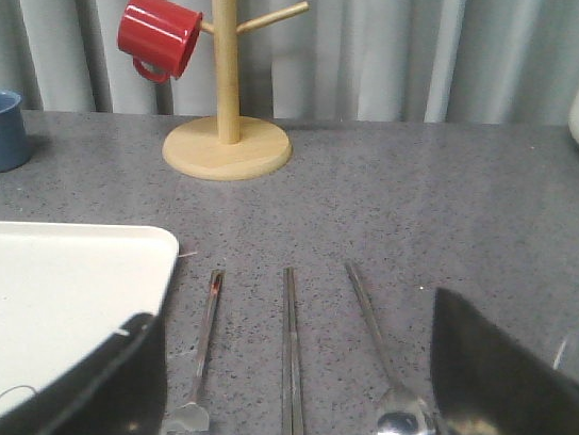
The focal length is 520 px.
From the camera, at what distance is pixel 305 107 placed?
2.273ft

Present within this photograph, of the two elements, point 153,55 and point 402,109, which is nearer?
point 153,55

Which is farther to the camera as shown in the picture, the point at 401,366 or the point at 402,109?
the point at 402,109

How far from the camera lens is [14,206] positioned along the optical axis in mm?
503

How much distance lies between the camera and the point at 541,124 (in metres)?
0.706

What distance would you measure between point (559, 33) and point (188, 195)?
49.8 cm

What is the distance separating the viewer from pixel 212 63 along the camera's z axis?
2.189 ft

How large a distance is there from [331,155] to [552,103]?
0.320 m

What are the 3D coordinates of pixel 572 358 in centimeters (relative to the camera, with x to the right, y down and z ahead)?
(19.6, 9.8, 36.9)

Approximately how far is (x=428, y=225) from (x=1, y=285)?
1.204 feet

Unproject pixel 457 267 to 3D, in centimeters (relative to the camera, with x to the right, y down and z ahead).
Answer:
(14.2, 4.2, 44.8)

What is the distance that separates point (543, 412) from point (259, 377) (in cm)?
29.0

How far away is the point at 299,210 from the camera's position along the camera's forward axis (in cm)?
51.3

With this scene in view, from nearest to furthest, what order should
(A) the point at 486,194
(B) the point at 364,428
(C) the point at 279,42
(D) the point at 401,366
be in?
(B) the point at 364,428 < (D) the point at 401,366 < (A) the point at 486,194 < (C) the point at 279,42

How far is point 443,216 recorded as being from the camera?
510mm

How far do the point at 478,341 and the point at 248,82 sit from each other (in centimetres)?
64.5

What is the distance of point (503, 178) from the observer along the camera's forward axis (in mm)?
574

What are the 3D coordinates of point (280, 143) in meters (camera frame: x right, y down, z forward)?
(-0.011, -0.086, 0.607)

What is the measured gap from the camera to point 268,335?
0.379 meters

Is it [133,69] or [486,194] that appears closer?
[486,194]

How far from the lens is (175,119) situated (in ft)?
2.226

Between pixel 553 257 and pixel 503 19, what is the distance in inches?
12.97

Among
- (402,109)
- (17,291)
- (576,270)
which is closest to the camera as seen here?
(17,291)
